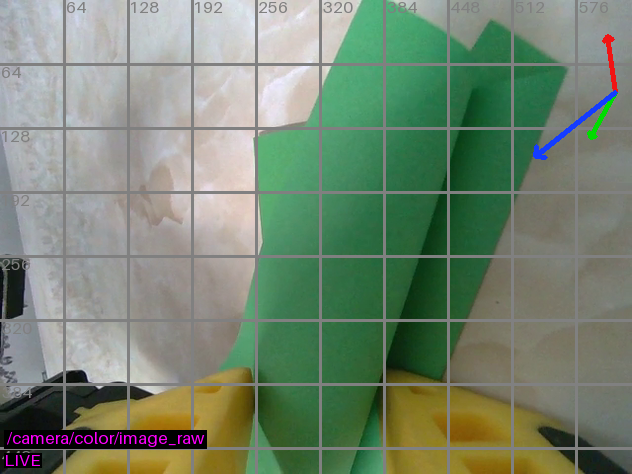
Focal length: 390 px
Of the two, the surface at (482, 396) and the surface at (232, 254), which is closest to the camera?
The surface at (482, 396)
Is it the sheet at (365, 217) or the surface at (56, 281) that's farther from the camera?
The surface at (56, 281)
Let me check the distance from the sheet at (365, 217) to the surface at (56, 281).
0.438 metres
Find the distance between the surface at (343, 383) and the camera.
0.082 metres
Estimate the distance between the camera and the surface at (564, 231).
0.063 metres
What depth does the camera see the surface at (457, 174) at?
0.072 metres
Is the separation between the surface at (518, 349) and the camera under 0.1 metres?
Yep
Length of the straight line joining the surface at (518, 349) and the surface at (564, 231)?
0.023 metres
